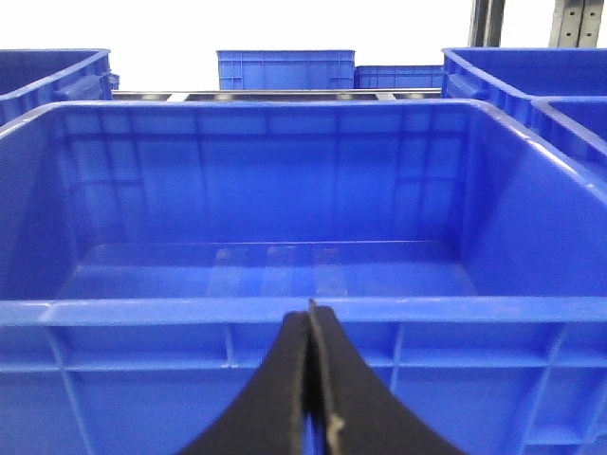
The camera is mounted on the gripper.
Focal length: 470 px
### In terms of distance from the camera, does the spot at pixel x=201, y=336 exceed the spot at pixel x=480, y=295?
Nope

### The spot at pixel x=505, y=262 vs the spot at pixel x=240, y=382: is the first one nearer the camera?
Nope

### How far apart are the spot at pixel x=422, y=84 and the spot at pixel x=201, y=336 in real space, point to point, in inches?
71.2 inches

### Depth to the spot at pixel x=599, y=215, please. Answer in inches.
10.7 inches

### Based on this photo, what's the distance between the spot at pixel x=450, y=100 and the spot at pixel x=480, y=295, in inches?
7.5 inches

